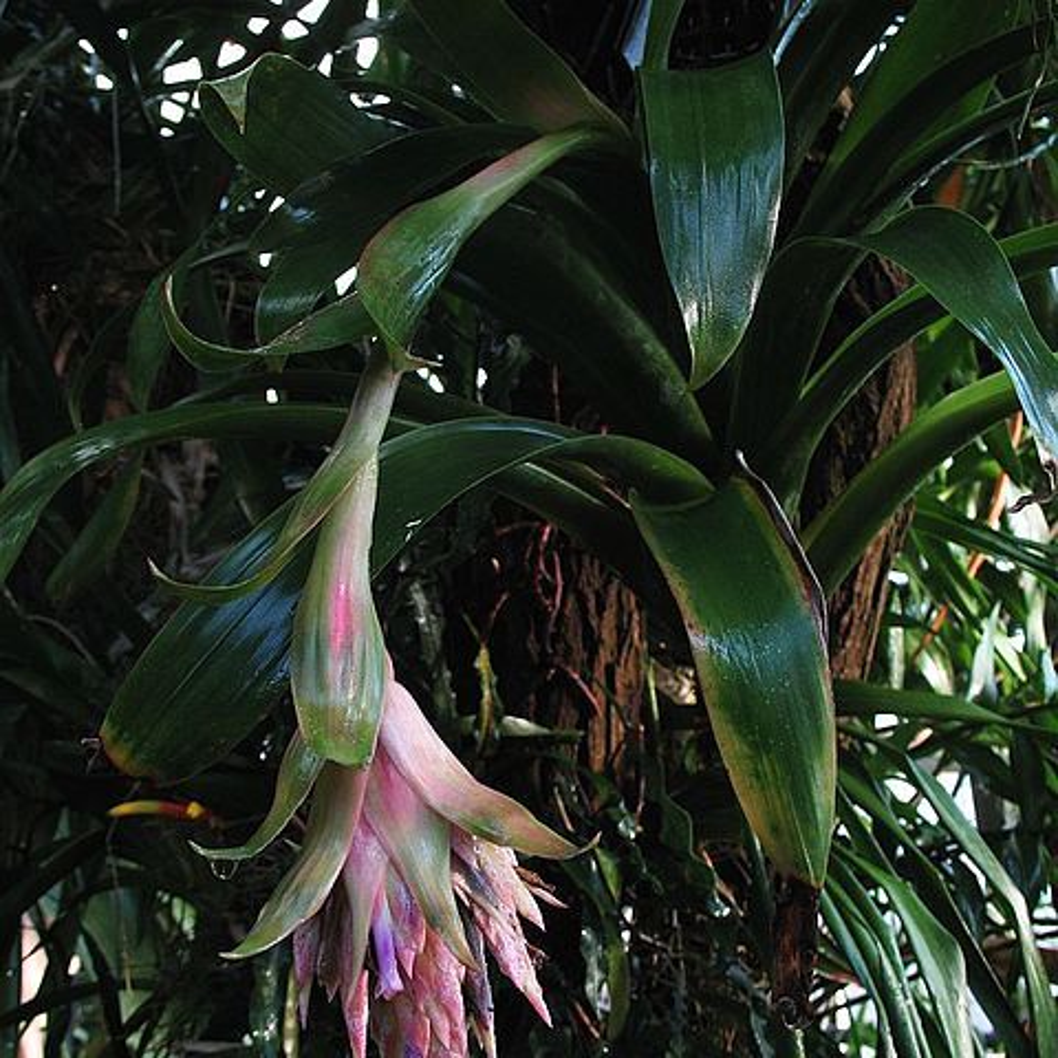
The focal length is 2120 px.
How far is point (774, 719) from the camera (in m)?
1.080
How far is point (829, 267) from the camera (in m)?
1.284
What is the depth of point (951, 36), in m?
1.359
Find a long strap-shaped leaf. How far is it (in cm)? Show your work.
Location: (256, 627)
Edge pixels: (106, 741), (499, 419)
Size in pixels = √((499 - 106)² + (741 - 419)²) = 508 px
Physical size ≈ 27.1 cm
Distance = focal length · physical size / size in pixels = 2120 · 27.1 / 508 = 113.1 cm
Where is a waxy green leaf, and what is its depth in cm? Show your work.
Location: (757, 662)
Edge pixels: (713, 499), (814, 887)
Size in pixels = √((814 - 713)² + (887 - 499)²) = 401 px
Physical size ≈ 20.9 cm
Distance = focal length · physical size / size in pixels = 2120 · 20.9 / 401 = 110.5 cm
